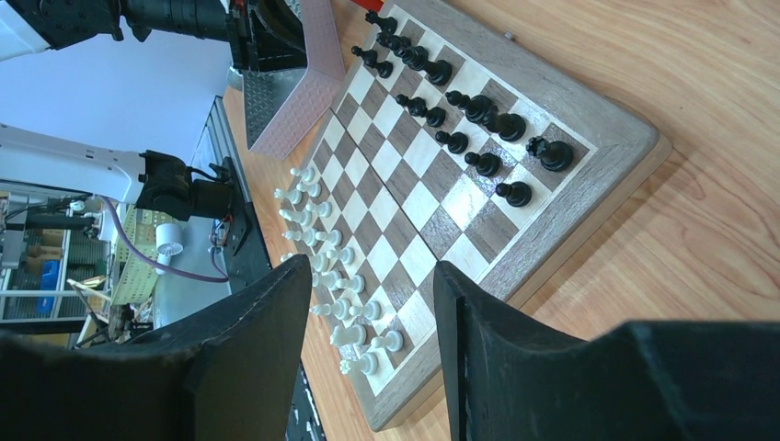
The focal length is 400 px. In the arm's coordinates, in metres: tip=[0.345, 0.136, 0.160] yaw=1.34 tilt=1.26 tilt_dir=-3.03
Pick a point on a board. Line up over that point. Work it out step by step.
Board: pixel (508, 243)
Going straight down, the gripper lands at: (531, 282)
Error right in the image: about -0.011 m
Error up in the image: about 0.023 m
Image right, in the arm's axes = (cos(yaw), sin(yaw)) = (cos(1.34), sin(1.34)) = (0.229, 0.973)
Image up, in the arm's axes = (-sin(yaw), cos(yaw)) = (-0.973, 0.229)
Move = error right * image right + error up * image up = -0.011 * (0.229, 0.973) + 0.023 * (-0.973, 0.229) = (-0.025, -0.005) m
Goal = tip + move = (0.345, 0.136) + (-0.025, -0.005) = (0.320, 0.131) m
Distance to move = sqrt((-0.025)^2 + (-0.005)^2) = 0.025 m
Lined up before the move (within 0.02 m)? 0.025 >= 0.02, so no
